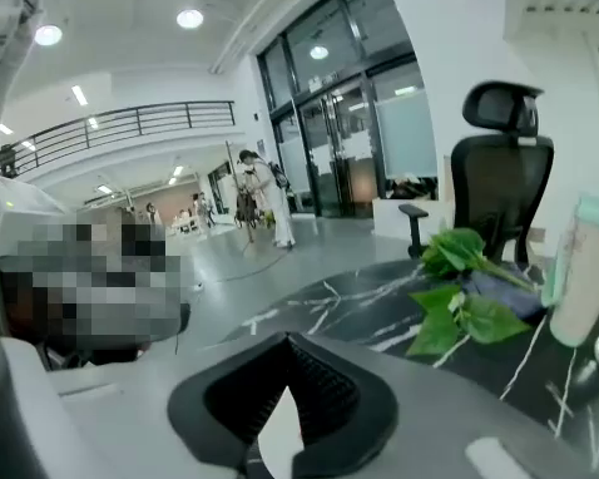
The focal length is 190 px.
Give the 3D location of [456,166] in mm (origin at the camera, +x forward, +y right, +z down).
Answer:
(487, 504, -234)

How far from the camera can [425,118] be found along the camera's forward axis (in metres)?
2.21

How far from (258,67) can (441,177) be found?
5.13 metres

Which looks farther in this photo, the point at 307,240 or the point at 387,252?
the point at 307,240

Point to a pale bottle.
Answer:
(579, 268)

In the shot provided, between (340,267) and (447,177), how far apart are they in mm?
1907

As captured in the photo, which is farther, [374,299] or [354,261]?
[354,261]

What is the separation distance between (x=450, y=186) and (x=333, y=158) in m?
2.22

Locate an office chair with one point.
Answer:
(500, 193)

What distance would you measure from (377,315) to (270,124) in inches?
206.74

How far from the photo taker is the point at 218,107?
4.52 meters

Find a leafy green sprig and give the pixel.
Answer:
[490,320]

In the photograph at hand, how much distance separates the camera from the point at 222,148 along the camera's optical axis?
5045mm

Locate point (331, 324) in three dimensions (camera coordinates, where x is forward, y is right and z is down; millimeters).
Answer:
(307, 55, 145)

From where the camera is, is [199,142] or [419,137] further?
[199,142]

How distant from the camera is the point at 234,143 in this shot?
4933 millimetres

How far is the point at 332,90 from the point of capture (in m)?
3.05

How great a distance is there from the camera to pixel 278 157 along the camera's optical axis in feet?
15.45

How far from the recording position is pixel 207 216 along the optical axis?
6063 mm

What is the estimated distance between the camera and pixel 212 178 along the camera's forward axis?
6521mm
